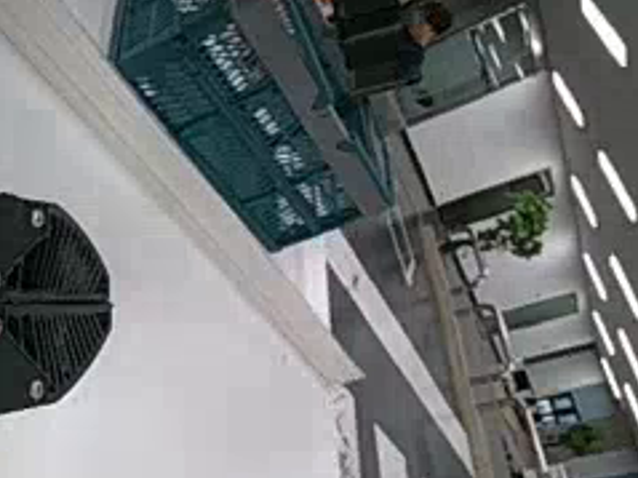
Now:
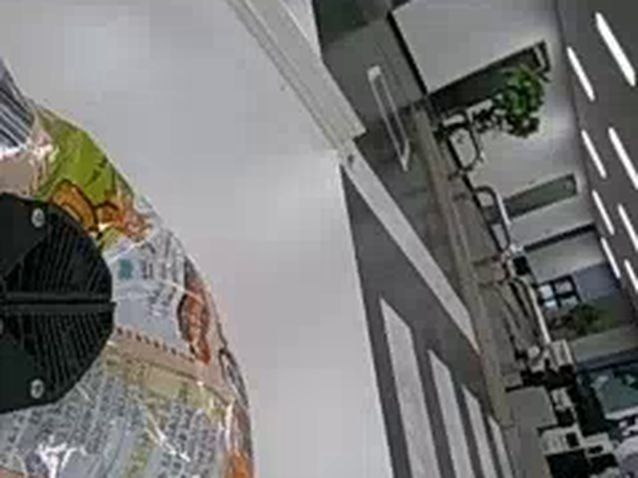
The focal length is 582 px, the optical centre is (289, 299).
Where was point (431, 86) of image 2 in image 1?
[439, 199]
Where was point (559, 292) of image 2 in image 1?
[558, 408]
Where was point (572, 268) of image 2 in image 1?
[572, 385]
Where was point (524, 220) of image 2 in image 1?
[524, 333]
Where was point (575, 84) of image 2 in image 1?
[578, 210]
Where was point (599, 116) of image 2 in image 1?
[600, 244]
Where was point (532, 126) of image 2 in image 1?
[535, 249]
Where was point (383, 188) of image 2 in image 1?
[383, 302]
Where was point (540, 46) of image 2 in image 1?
[545, 172]
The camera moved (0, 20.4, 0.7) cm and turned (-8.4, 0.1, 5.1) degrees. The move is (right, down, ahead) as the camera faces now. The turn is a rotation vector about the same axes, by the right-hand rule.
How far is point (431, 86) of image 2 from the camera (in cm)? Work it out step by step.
Match in image 1: (439, 199)
Lens distortion: small
With the camera's turn undone = (439, 199) rotated by (8.4, -0.1, -5.1) degrees = (430, 95)
Shift in y = 95 - 86 = 9 px, too small to triangulate
Depth ≈ 1016.1 cm
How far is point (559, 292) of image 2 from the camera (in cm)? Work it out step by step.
Match in image 1: (558, 408)
Lens distortion: small
With the camera's turn undone = (558, 408) rotated by (8.4, -0.1, -5.1) degrees = (558, 298)
Shift in y = 298 - 292 = 6 px, too small to triangulate
Depth ≈ 1127.6 cm
